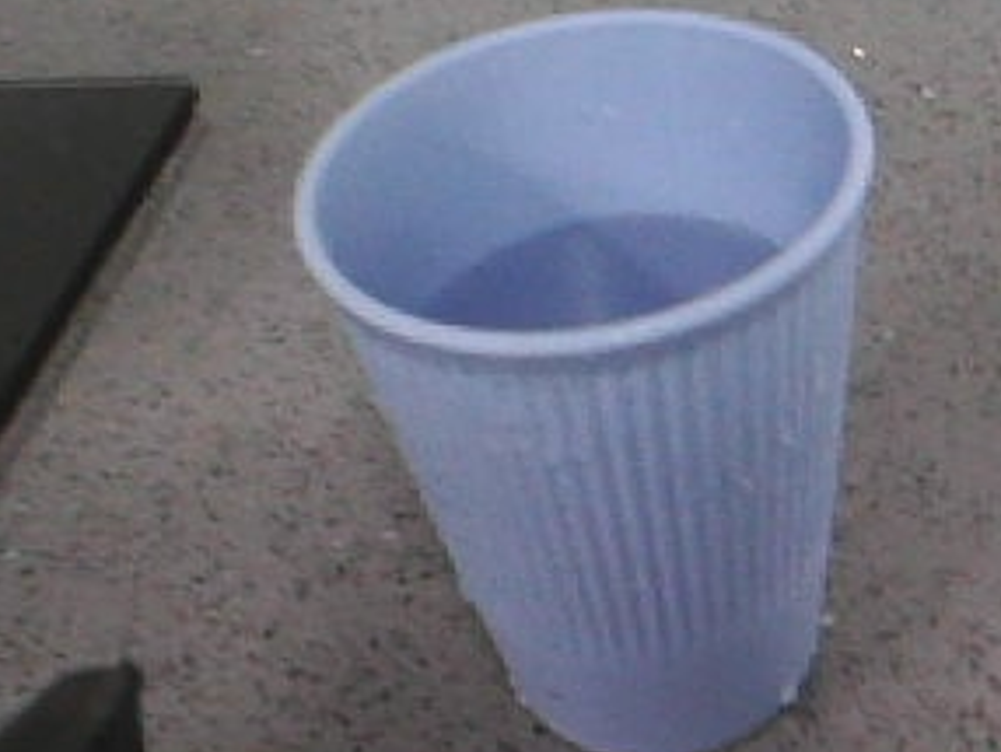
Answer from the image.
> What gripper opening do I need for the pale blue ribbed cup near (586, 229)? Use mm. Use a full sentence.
From the image, the width of the pale blue ribbed cup near (586, 229) is estimated at 72 mm.
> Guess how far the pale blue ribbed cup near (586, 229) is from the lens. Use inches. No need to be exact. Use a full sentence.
In camera coordinates, the pale blue ribbed cup near (586, 229) has a depth of 11 in.
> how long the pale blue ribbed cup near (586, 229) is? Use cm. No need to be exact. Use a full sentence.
Measured end to end, the pale blue ribbed cup near (586, 229) is approximately 12 cm.
